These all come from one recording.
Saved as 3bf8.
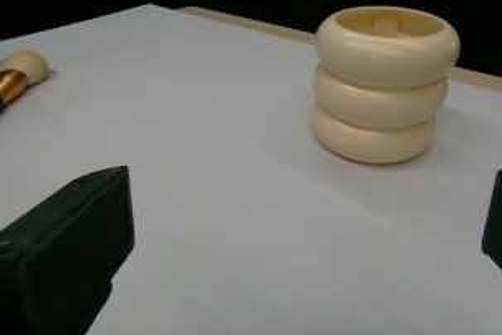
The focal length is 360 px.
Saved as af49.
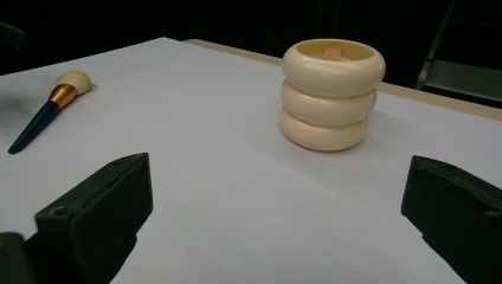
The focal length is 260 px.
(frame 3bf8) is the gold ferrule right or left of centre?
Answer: left
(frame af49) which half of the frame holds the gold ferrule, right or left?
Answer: left
